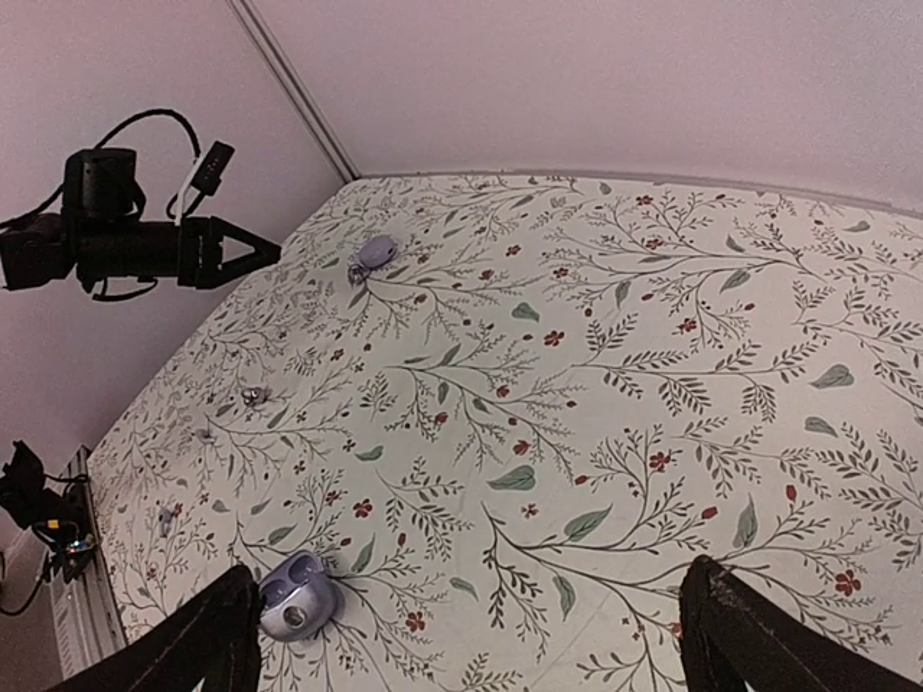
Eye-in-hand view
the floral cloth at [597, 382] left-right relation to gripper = right
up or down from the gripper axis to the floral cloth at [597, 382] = down
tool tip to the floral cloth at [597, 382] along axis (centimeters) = 24
